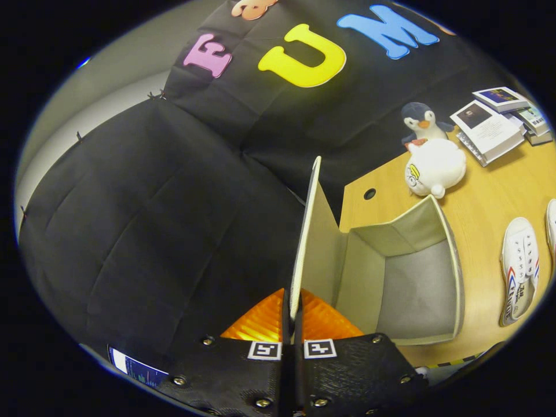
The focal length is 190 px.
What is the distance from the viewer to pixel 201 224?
733 millimetres

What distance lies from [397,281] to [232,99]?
1.03 metres

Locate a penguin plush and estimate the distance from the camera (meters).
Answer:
(422,123), 0.359 meters

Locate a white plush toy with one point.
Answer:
(434, 168)

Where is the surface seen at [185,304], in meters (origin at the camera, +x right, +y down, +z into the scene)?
(-0.353, 0.398, 0.558)

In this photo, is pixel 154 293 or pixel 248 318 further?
pixel 154 293

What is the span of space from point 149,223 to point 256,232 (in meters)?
0.48

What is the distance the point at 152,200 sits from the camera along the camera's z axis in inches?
25.52

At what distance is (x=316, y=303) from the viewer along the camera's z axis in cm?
11.1

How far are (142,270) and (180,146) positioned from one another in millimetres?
660

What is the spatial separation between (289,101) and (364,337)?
2.869ft

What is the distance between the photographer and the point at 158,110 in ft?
2.58

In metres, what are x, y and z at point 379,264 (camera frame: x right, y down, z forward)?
(0.222, 0.141, 0.361)

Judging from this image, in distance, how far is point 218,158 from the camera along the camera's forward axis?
89.4 centimetres

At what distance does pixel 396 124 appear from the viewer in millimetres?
595

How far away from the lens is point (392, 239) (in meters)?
0.33

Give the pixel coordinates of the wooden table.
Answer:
(495, 202)

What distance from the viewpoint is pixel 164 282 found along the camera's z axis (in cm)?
55.2

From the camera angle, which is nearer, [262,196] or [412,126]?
[412,126]

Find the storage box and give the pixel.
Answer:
(457, 272)

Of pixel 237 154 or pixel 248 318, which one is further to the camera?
pixel 237 154
